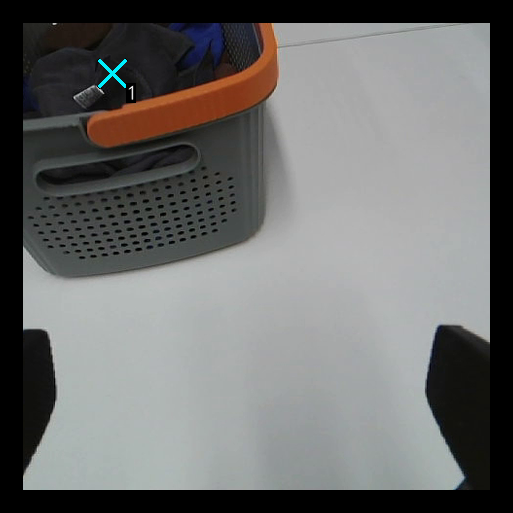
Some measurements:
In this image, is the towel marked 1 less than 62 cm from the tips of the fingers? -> yes
